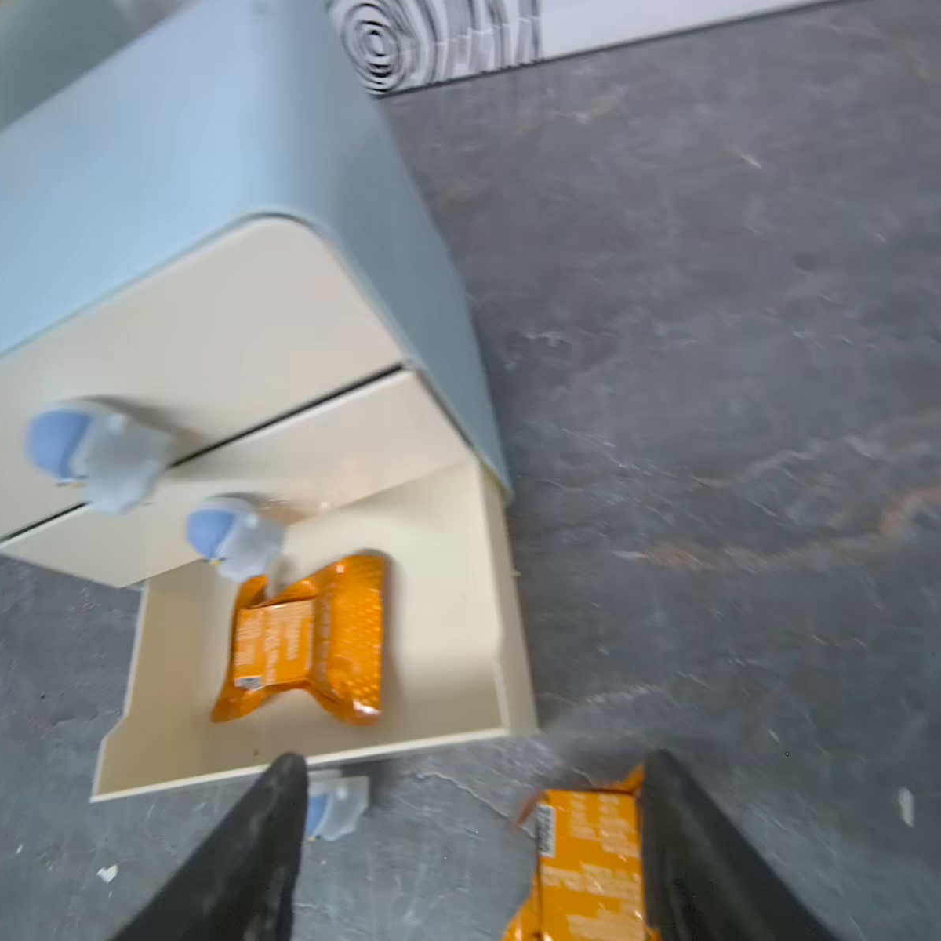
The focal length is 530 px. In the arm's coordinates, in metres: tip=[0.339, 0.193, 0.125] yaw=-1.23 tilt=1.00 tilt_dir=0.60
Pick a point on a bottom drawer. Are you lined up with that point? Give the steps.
Bottom drawer: pixel (456, 684)
Where the gripper would land if it went straight down: (596, 769)
Offset right in the picture ≈ -0.055 m
Offset up in the picture ≈ 0.029 m
Picture right, in the arm's axes = (cos(yaw), sin(yaw)) = (cos(-1.23), sin(-1.23)) = (0.334, -0.942)
Picture up, in the arm's axes = (-sin(yaw), cos(yaw)) = (0.942, 0.334)
Move = offset right × picture right + offset up × picture up = -0.055 × (0.334, -0.942) + 0.029 × (0.942, 0.334) = (0.009, 0.061) m
Target = tip + move = (0.339, 0.193) + (0.009, 0.061) = (0.348, 0.254) m
Distance to move = √(0.009² + 0.061²) = 0.062 m
Lined up (within 0.02 m)? 0.062 ≥ 0.02, so no
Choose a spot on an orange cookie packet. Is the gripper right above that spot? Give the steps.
Orange cookie packet: pixel (305, 641)
Where the gripper would land if it went straight down: (596, 769)
Offset right in the picture ≈ -0.120 m
Offset up in the picture ≈ 0.046 m
Picture right, in the arm's axes = (cos(yaw), sin(yaw)) = (cos(-1.23), sin(-1.23)) = (0.334, -0.942)
Picture up, in the arm's axes = (-sin(yaw), cos(yaw)) = (0.942, 0.334)
Move = offset right × picture right + offset up × picture up = -0.120 × (0.334, -0.942) + 0.046 × (0.942, 0.334) = (0.003, 0.128) m
Target = tip + move = (0.339, 0.193) + (0.003, 0.128) = (0.342, 0.321) m
Distance to move = √(0.003² + 0.128²) = 0.128 m
Lined up (within 0.02 m)? 0.128 ≥ 0.02, so no
